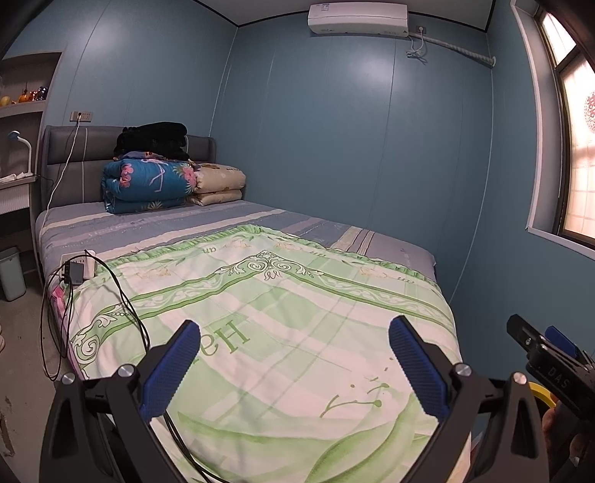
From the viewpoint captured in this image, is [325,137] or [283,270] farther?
[325,137]

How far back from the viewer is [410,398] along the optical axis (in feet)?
0.939

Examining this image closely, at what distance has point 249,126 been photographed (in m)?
2.118

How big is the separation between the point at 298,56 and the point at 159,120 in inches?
56.63

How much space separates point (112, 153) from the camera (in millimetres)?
1308

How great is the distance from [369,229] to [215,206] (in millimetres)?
1227

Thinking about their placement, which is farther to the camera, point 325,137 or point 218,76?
point 218,76

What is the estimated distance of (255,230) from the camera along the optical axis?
1.110m

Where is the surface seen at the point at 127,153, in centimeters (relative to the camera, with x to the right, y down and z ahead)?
(-110.5, -59.7, 117.0)

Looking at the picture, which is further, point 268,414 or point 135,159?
point 135,159

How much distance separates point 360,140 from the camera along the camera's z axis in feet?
5.584

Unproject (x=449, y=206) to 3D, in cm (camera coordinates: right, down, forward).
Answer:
(113.0, -27.7, 148.3)

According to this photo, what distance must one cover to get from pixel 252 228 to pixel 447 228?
1.399 meters

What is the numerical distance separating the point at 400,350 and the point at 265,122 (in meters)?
2.306

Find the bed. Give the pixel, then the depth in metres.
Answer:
(278, 308), 0.535 metres

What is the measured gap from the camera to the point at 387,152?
162.8 cm

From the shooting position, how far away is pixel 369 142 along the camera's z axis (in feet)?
5.503

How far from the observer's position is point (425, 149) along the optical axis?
1.490 meters
